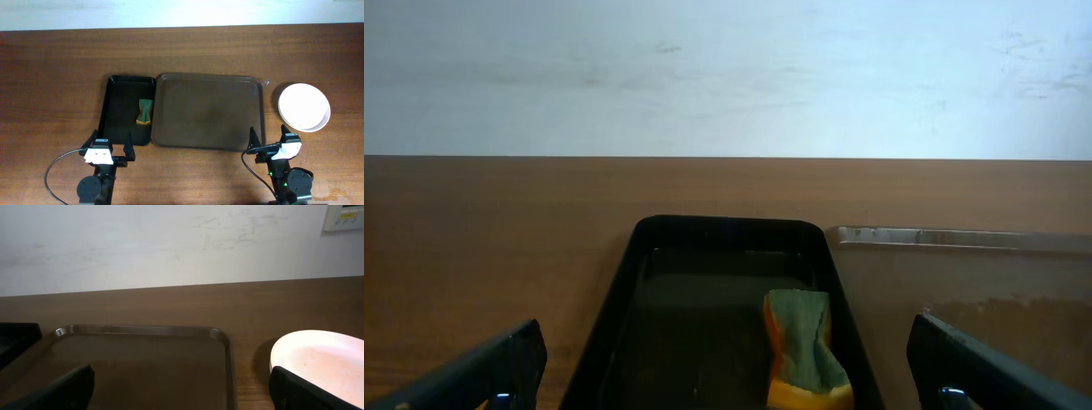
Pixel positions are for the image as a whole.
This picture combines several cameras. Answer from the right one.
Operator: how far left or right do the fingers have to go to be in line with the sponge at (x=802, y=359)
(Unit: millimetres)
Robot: Roughly 51 millimetres to the right for the sponge at (x=802, y=359).
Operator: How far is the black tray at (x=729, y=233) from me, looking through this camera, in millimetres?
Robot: Roughly 392 millimetres from the viewpoint.
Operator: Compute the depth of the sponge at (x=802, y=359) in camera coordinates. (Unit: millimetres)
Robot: Estimated at 253 millimetres.
